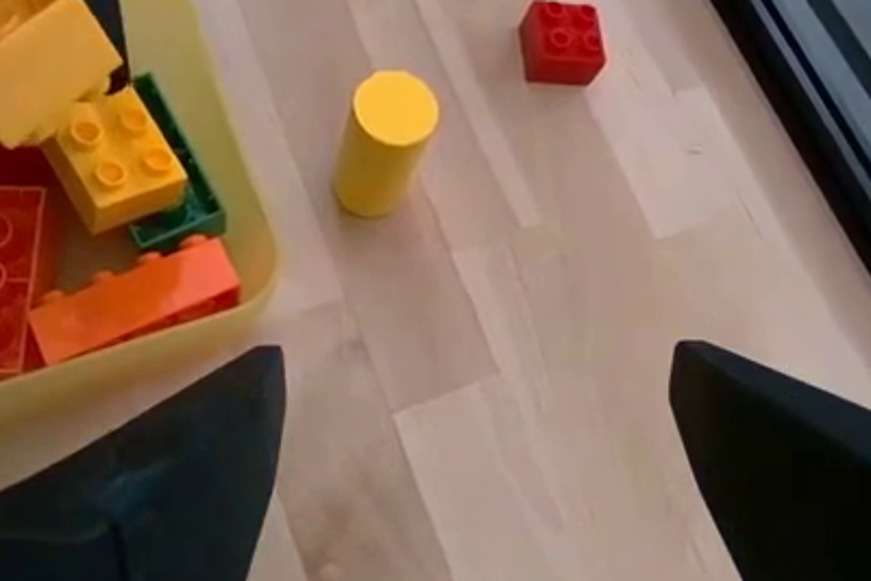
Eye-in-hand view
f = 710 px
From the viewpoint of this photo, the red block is 12.4 in away.
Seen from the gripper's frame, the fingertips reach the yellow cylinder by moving 0.7 in left, 0.5 in up and 5.4 in forward.
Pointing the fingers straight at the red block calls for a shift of 2.3 in right and 1.6 in up.
